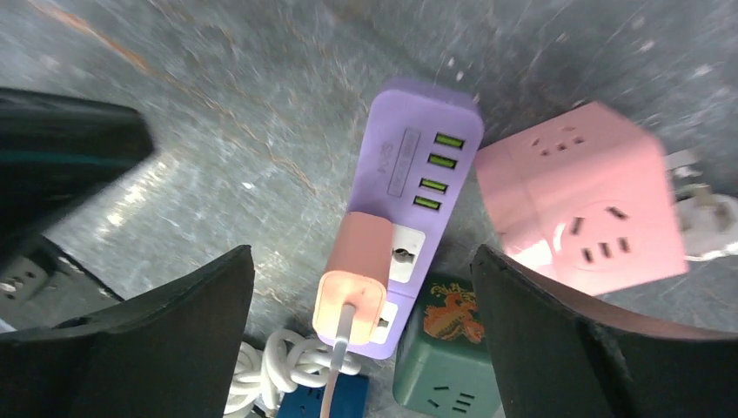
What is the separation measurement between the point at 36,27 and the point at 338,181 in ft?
0.581

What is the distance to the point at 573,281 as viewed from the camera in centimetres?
15.0

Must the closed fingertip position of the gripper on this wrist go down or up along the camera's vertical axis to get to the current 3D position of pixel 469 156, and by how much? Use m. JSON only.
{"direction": "up", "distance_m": 0.040}

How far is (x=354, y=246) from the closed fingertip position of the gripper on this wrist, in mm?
8

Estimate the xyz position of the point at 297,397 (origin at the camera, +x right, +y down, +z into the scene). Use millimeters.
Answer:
(-50, 134, 268)

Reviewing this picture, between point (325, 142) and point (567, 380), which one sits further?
point (325, 142)

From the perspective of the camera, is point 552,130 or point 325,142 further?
point 325,142

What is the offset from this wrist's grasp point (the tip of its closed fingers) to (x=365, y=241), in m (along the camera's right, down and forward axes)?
(0.001, -0.004, 0.010)

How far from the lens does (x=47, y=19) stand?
19.4 centimetres

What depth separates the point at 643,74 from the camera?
6.42 inches

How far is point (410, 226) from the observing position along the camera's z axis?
18.3 cm

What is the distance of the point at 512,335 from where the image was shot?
0.104 meters

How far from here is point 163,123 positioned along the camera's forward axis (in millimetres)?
212

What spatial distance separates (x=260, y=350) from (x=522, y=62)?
26.0 cm

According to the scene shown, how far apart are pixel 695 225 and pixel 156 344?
220 mm

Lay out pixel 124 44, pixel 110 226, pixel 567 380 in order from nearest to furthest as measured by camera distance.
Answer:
pixel 567 380 < pixel 124 44 < pixel 110 226

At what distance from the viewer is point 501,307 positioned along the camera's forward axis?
111mm

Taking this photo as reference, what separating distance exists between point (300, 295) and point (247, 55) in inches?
6.06

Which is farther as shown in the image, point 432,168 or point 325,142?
point 325,142

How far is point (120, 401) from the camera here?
2.63 inches

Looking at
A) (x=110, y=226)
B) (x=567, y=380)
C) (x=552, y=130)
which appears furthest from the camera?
(x=110, y=226)

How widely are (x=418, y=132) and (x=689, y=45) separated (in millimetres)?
118

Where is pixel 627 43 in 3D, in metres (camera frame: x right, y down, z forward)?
(0.111, -0.071, 0.158)

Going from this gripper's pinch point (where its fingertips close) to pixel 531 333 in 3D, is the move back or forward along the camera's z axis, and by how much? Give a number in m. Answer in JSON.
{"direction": "back", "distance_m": 0.057}

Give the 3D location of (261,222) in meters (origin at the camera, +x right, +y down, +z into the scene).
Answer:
(-0.066, 0.008, 0.234)

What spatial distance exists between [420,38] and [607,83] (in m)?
0.086

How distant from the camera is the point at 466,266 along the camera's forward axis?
0.739ft
